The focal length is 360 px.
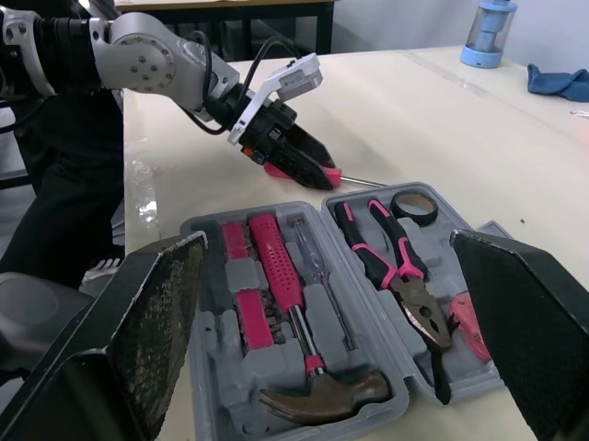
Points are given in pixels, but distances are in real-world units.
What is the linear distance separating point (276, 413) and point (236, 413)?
0.023 metres

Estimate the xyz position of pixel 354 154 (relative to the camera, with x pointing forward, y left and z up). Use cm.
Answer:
(44.5, -7.5, 8.2)

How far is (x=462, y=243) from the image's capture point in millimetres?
97

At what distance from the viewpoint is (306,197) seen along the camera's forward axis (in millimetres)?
374

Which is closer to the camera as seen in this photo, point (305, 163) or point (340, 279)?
point (340, 279)

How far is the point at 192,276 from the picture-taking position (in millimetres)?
88

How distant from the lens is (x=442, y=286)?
27.2cm

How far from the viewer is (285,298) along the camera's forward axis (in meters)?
0.257

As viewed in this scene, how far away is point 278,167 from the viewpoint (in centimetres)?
37.5

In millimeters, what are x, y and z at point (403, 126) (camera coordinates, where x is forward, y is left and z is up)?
(510, -155, 134)

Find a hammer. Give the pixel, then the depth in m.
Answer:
[321, 390], 0.206 m

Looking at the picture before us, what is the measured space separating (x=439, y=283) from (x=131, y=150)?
0.372m

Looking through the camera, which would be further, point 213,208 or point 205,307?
point 213,208

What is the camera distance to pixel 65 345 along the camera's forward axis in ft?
0.182

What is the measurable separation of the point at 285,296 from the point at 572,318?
208mm

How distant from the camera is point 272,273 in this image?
10.73 inches

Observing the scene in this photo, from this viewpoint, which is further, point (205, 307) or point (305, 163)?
point (305, 163)

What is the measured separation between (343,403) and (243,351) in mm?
70
